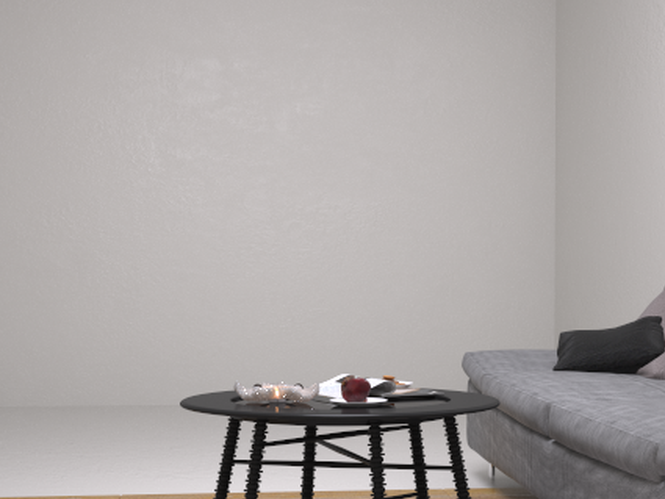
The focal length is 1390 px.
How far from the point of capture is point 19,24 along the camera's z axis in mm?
8799

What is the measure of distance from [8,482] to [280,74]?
4.04 m

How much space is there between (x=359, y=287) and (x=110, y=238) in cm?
159

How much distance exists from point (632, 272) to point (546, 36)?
7.75 ft

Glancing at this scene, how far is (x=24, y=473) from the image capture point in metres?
5.80

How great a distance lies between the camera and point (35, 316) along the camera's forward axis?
345 inches

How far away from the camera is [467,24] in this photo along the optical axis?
354 inches

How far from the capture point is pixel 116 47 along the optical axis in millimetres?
8840

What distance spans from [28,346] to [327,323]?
6.11ft

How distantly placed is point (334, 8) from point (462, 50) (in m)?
0.87

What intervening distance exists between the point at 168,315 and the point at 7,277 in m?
1.01

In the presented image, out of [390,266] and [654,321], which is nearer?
[654,321]

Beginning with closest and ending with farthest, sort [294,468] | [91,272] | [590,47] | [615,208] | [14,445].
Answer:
[294,468]
[14,445]
[615,208]
[590,47]
[91,272]

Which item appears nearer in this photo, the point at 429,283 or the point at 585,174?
the point at 585,174

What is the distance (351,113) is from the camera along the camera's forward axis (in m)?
8.94

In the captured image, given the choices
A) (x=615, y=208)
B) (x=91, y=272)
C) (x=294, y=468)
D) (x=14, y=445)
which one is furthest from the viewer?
(x=91, y=272)

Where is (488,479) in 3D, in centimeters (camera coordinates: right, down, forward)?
(63, 93, 554)

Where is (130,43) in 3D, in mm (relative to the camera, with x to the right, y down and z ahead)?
(-1260, -1295, 8840)

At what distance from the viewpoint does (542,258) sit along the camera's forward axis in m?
9.01

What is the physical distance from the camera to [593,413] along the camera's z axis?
12.4 feet

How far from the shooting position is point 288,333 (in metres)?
8.89

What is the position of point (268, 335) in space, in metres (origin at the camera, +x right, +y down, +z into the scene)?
(-0.40, 0.55, 8.87)
